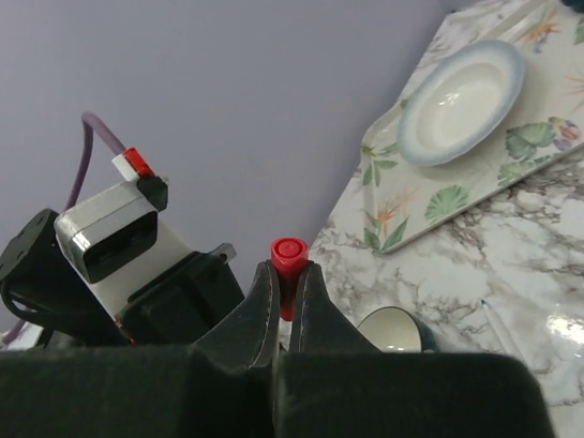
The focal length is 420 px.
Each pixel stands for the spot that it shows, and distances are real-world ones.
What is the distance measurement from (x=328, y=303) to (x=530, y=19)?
0.690 meters

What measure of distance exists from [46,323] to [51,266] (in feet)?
0.154

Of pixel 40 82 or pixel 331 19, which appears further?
pixel 331 19

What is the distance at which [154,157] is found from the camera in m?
0.712

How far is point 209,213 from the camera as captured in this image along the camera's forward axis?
767 mm

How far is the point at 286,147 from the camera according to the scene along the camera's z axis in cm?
78.8

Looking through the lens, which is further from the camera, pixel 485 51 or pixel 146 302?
pixel 485 51

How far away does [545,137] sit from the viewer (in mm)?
489

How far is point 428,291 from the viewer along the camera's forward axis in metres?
0.537

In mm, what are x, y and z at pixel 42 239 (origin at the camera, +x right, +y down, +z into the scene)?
(-151, 12, 259)

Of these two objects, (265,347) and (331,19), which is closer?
(265,347)

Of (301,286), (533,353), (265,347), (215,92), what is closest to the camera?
(265,347)

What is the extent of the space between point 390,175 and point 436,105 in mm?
134

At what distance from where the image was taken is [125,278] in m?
0.229

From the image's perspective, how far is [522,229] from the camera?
46.7 cm

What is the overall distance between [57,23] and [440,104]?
0.585 m

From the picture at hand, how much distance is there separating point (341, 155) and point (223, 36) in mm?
305

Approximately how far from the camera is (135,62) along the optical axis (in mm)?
668

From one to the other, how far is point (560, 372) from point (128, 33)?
713 millimetres

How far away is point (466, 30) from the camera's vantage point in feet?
2.416

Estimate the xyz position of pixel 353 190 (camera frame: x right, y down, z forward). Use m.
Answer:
(0.116, -0.055, 0.795)

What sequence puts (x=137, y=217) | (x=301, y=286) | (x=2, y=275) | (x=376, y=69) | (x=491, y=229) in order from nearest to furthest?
(x=301, y=286) → (x=137, y=217) → (x=2, y=275) → (x=491, y=229) → (x=376, y=69)

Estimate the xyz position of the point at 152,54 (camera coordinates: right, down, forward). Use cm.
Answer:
(-22.1, -26.2, 67.3)
